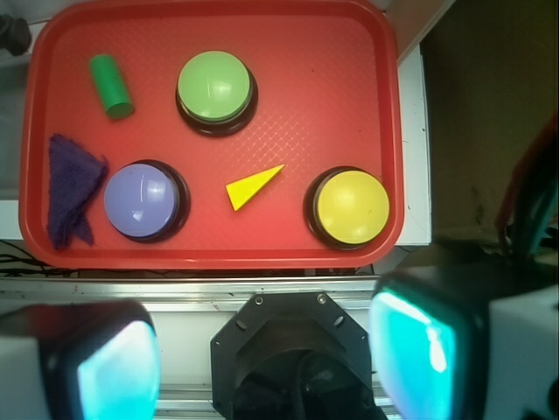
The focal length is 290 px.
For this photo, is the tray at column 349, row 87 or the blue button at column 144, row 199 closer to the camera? The blue button, it seems.
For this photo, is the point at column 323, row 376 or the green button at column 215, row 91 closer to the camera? The point at column 323, row 376, it seems.
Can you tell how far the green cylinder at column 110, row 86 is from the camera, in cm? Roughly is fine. Maybe 27 centimetres.
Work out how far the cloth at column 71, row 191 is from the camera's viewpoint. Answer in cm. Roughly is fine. Its depth is about 28 centimetres.
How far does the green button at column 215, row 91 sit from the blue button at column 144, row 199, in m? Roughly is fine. About 0.12 metres, straight-line.
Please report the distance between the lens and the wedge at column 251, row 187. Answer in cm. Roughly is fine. 26 centimetres or so.
